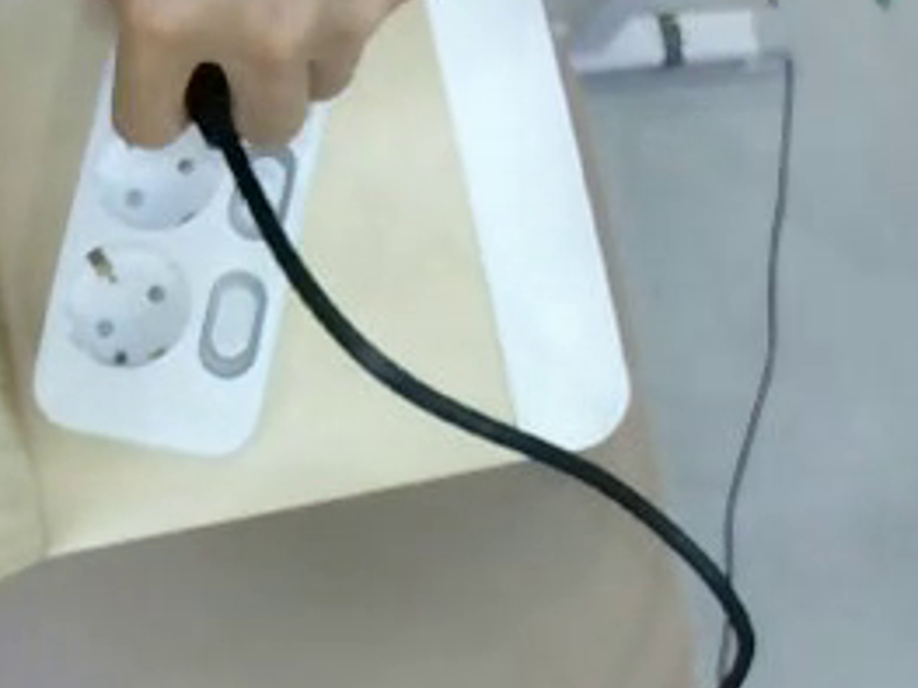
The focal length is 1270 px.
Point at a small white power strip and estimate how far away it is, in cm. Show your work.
Pixel: (169, 295)
Endpoints: (64, 244), (286, 294)
Apparent span = √((286 − 64)² + (294 − 244)²) = 228 px
True span ≈ 7.1 cm
Distance from the camera = focal length × true span ÷ apparent span = 1270 × 7.1 ÷ 228 = 39.5 cm
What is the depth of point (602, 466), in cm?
47.1
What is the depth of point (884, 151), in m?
1.421
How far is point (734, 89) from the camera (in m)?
1.410
